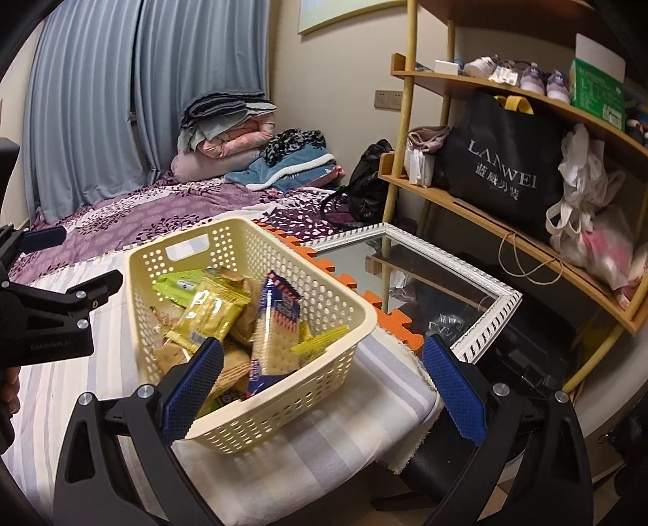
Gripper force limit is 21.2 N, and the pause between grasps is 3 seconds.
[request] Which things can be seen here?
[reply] There is a basket of packaged items, a bed with folded fabrics, curtains, a mirror-like framed panel, orange foam-like edging, a shelf with bags and shoes, and black gripper parts with blue pads.
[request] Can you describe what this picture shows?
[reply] Black gripper jaws with blue pads reach toward a basket of packaged goods on a striped cloth, with a bed and a storage shelf behind.
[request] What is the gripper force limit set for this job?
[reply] The gripper force limit is 21.2 N.
[request] does the surface at (125, 351) sit closer to the lens than the surface at (245, 189) does
[reply] yes
[request] I want to know how far the purple bedspread seen at (162, 215) is from the camera. [millimetres]
[reply] approx. 888 mm
[request] If I'm looking through this camera, how far away is the surface at (375, 317)? [millimetres]
[reply] approx. 198 mm
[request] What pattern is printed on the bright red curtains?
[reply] The curtains are plain blue-grey, not red.
[request] Distance of the point seen at (276, 328) from camera < 100 mm?
[reply] no
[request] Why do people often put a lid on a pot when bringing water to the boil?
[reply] A lid traps heat and steam, so the water boils sooner.
